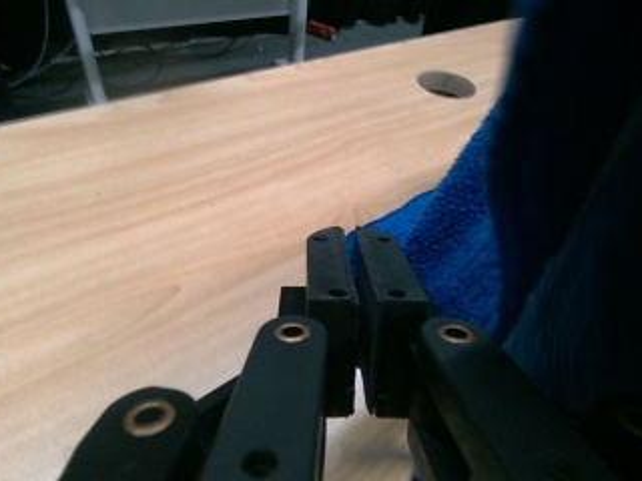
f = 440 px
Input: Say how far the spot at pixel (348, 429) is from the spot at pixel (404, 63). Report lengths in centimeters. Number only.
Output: 33.3
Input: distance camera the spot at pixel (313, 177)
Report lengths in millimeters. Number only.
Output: 262
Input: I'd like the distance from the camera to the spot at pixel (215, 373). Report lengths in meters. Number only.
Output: 0.168
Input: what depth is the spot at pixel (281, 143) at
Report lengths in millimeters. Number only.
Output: 284
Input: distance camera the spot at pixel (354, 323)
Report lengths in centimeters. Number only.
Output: 8.3
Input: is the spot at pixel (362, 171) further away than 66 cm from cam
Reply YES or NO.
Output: NO
